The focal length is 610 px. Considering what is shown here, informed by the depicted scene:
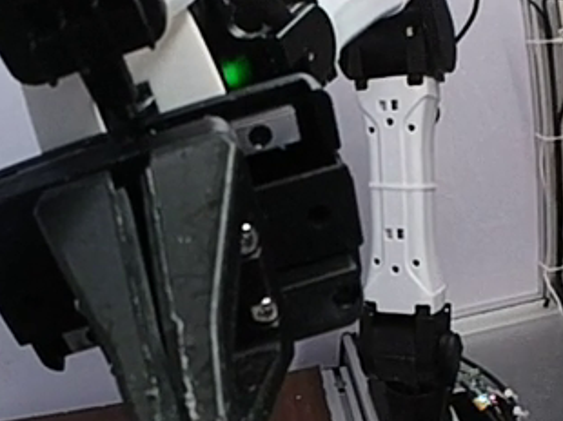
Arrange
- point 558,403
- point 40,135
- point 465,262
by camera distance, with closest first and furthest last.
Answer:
point 40,135
point 558,403
point 465,262

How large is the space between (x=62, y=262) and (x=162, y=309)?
0.085 feet

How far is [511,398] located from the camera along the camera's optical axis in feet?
1.910

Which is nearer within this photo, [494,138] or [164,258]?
[164,258]

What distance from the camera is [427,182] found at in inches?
19.22

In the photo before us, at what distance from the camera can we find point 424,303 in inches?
19.17

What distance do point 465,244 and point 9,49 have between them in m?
0.698

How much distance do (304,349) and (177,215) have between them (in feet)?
2.111

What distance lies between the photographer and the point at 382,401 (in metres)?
0.612

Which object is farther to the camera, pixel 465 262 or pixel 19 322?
pixel 465 262

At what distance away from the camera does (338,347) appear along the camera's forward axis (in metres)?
0.743

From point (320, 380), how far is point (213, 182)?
0.605 metres

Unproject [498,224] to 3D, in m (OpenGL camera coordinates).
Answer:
(0.273, -0.011, -0.740)

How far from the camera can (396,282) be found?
496 mm

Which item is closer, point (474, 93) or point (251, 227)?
point (251, 227)

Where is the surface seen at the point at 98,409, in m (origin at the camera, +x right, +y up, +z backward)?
(-0.225, -0.246, -0.706)

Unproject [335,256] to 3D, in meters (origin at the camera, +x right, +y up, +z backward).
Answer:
(0.015, -0.012, -0.166)

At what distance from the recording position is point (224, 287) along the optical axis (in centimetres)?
11.0

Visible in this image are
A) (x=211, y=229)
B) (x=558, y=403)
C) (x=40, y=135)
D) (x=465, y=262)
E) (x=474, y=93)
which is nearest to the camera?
(x=211, y=229)

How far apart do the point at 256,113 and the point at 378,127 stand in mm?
349

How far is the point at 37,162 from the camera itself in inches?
5.89

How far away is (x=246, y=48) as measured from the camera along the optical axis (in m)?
0.238
